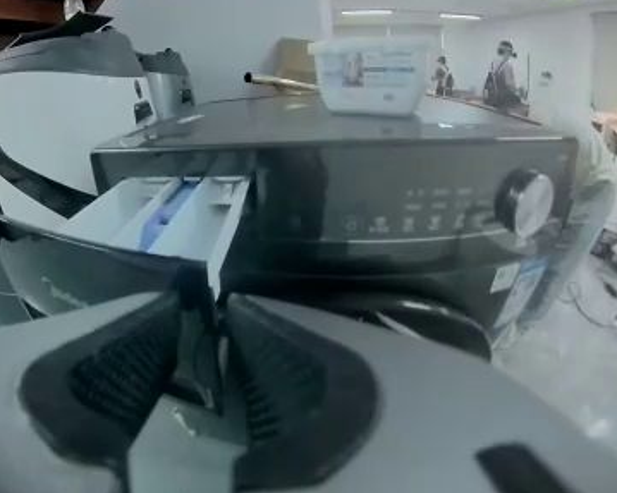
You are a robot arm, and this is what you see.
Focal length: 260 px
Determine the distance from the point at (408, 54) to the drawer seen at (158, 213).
around 32.4 cm
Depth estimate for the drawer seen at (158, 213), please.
around 19.6 cm
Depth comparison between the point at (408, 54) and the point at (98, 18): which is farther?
the point at (98, 18)
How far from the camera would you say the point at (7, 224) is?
around 9.0 cm
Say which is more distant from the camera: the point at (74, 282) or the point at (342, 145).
the point at (342, 145)
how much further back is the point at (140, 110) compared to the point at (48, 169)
around 16.7 cm
